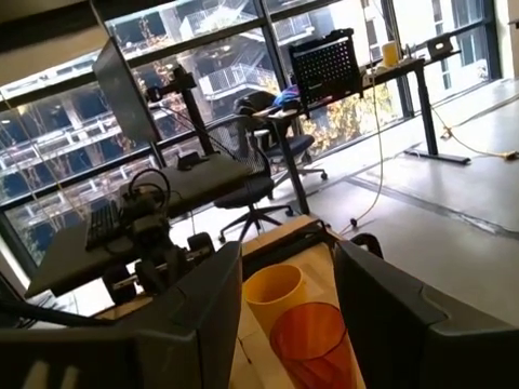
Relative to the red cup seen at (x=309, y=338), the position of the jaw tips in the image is higher.
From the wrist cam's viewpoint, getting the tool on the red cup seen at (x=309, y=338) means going down.
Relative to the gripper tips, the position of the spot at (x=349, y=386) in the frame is lower.
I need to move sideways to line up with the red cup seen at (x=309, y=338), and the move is 5.0cm right.
